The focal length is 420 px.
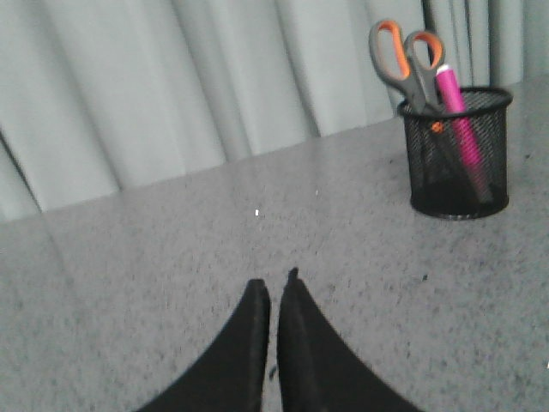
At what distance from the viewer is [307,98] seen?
2.139 feet

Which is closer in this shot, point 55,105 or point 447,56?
point 55,105

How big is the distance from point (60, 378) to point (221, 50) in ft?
1.452

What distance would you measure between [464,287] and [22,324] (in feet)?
1.100

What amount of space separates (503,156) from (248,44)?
1.186ft

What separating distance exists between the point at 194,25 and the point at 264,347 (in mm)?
569

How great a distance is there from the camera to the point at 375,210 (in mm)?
400

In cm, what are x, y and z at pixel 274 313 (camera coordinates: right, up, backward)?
(-0.1, -8.6, -29.2)

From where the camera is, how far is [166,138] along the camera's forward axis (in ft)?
1.930

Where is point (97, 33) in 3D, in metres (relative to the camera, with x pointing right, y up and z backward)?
(-0.227, 0.198, -0.546)

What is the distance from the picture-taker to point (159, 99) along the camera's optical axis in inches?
22.15

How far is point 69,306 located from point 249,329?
322mm

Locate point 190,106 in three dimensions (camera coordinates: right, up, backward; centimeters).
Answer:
(-11.6, 11.2, -57.9)

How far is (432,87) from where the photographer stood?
1.232 ft

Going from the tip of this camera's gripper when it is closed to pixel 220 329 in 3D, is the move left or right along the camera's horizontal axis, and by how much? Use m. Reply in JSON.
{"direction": "left", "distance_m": 0.037}

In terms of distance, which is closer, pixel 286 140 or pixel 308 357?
pixel 308 357

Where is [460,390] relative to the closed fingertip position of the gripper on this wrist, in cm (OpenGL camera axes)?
(9.1, -6.6, -9.4)

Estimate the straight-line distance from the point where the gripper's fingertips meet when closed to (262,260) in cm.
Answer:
24.5

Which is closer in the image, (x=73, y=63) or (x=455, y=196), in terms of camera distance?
(x=455, y=196)

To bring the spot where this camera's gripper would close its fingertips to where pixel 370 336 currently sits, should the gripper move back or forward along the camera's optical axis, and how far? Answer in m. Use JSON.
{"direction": "forward", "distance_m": 0.139}

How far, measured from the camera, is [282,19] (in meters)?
0.612

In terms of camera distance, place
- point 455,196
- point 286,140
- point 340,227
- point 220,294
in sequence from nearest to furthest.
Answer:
point 220,294
point 455,196
point 340,227
point 286,140

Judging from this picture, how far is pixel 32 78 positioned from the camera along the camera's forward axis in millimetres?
512

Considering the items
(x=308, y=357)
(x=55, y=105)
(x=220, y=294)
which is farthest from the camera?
(x=55, y=105)

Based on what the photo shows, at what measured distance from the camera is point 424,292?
0.927ft

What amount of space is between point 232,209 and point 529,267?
0.943ft

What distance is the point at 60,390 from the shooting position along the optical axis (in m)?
0.266
